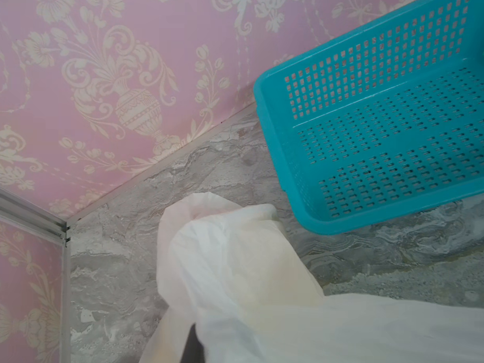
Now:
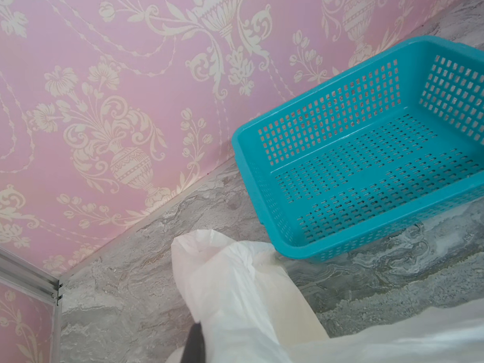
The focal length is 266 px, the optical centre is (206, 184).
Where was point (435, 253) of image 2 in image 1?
[471, 234]
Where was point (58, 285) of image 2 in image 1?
[66, 227]
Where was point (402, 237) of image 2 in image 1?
[435, 214]
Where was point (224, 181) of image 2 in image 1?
[239, 132]
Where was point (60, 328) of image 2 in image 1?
[69, 270]
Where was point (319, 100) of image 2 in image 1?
[363, 44]
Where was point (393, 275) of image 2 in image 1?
[419, 253]
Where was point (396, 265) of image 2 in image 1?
[424, 243]
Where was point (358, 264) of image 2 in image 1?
[382, 237]
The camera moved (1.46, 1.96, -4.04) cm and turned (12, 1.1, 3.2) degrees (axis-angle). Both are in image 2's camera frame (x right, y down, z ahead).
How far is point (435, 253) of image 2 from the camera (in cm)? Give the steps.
Same point in image 1: (471, 234)
Lens distortion: small
With the camera's turn undone = (471, 234) rotated by (-12, -1.1, -3.2) degrees = (480, 277)
Disparity in x = 480 - 435 = 45 px
Pixels from centre = 480 - 206 = 274 px
Depth = (focal length · move right - pixels from centre · move ahead) / disparity = (266 · 1.46 - 274 · (-4.04)) / 45 = (388.36 - (-1106.96)) / 45 = 1495.32 / 45 = 33.2 cm
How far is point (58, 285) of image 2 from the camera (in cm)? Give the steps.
Same point in image 1: (66, 227)
Lens distortion: small, but non-square pixels can throw off triangulation
Estimated depth ≈ 64.2 cm
